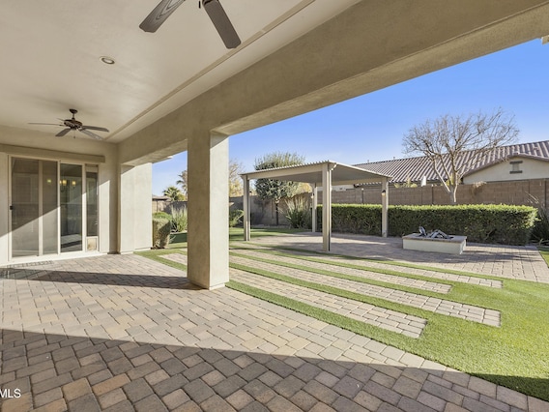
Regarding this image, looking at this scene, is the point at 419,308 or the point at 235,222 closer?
the point at 419,308

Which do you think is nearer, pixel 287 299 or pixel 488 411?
pixel 488 411

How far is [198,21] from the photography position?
2490mm

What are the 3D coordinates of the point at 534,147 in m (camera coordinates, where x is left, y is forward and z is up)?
(-15.67, 16.90, 3.54)

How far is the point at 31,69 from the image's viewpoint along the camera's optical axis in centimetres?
323

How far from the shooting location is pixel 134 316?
303cm

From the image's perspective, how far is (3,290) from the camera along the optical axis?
12.6ft

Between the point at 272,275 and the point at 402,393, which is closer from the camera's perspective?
the point at 402,393

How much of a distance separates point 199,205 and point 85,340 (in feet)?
7.27

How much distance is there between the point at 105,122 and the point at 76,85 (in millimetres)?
1809

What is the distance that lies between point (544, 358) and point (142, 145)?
22.1 feet

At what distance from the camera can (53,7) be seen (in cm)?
222

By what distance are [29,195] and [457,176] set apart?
1530 centimetres

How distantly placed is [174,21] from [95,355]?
3129 millimetres

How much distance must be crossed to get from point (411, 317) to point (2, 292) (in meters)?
5.65

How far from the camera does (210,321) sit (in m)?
2.94

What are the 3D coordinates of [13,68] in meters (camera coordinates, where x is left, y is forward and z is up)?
(3.31, 3.19, 1.74)

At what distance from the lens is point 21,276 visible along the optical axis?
464 cm

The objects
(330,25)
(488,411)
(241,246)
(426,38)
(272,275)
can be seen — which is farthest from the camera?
(241,246)

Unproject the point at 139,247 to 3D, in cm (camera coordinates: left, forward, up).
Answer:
(381, 726, -116)

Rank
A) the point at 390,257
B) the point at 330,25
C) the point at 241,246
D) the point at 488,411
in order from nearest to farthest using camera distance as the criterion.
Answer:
the point at 488,411
the point at 330,25
the point at 390,257
the point at 241,246

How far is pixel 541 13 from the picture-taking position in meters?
1.72

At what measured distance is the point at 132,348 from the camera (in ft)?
7.76
